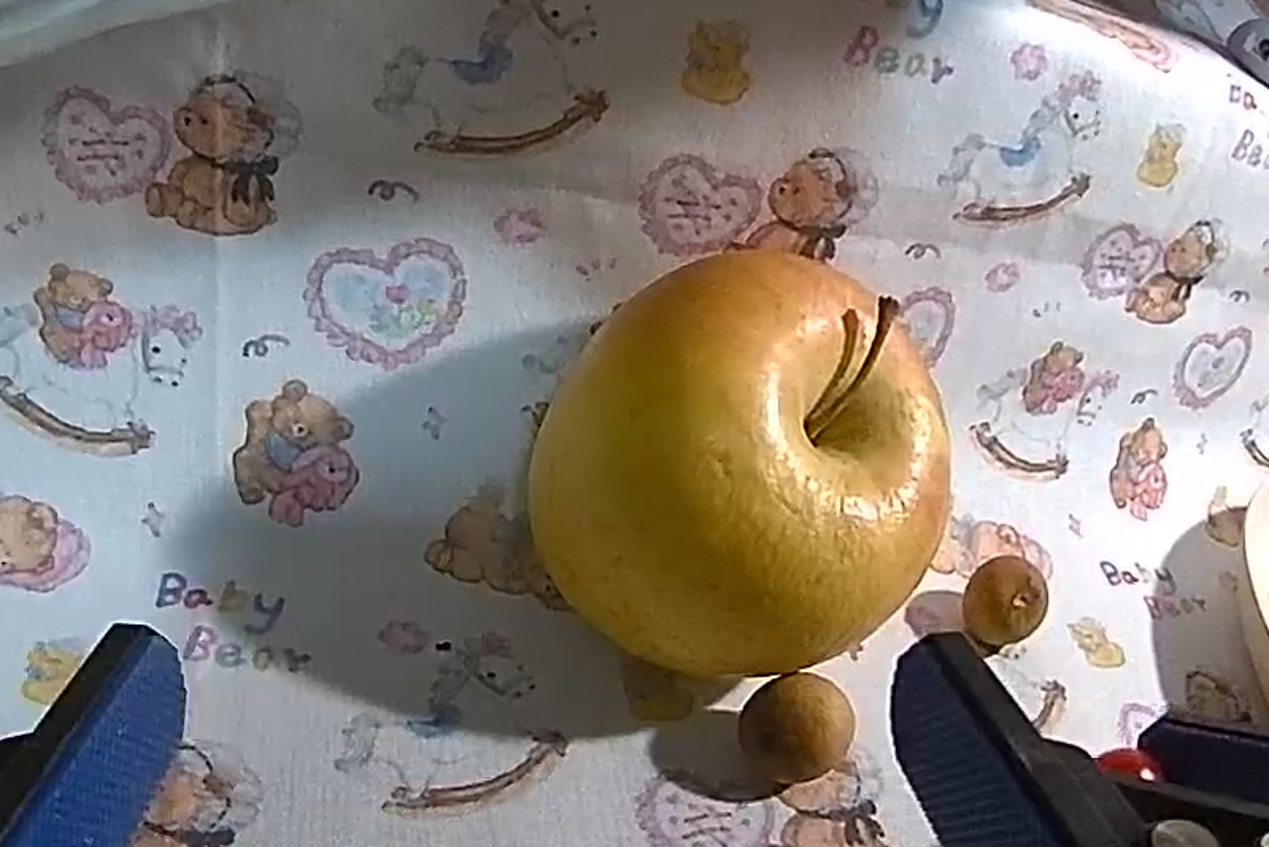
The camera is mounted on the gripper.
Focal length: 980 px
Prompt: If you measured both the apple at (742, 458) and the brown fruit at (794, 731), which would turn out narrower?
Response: brown fruit

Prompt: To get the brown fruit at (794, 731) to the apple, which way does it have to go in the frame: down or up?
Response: up

